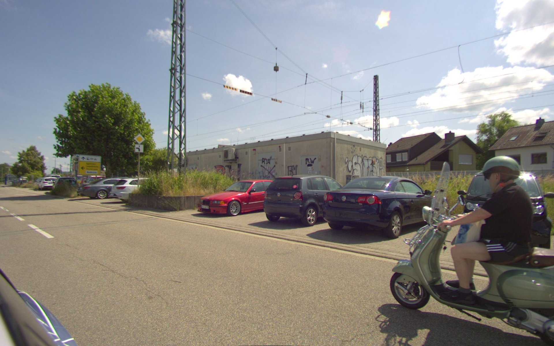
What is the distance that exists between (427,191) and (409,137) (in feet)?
129

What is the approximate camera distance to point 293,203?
8.06 meters

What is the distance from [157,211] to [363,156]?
11.1m

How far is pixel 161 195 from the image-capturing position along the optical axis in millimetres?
12891

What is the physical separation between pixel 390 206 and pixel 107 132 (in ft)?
76.7

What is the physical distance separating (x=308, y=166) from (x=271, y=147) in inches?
114

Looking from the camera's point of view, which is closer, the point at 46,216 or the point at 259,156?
the point at 46,216

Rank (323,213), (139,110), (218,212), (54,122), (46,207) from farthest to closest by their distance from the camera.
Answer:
(139,110), (54,122), (46,207), (218,212), (323,213)

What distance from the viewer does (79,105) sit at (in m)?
22.9

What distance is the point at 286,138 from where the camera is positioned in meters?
16.0

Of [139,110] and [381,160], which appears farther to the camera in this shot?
[139,110]

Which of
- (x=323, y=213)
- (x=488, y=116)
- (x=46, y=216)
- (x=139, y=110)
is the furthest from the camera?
(x=488, y=116)

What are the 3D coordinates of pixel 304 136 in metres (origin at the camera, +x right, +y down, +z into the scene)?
(1.69, -1.79, 15.05)

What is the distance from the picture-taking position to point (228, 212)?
411 inches

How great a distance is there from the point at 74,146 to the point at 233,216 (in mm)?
17809

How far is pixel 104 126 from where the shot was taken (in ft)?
73.5

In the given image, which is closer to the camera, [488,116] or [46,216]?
[46,216]

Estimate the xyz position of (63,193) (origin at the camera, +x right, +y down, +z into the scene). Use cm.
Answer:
(-1693, 170, 2327)

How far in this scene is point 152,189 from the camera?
1324 cm

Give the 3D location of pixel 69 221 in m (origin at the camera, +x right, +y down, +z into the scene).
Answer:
(-7.13, 1.69, 10.09)

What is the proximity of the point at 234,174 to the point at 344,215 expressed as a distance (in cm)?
1341

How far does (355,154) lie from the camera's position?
616 inches

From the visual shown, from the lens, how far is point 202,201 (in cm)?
1105
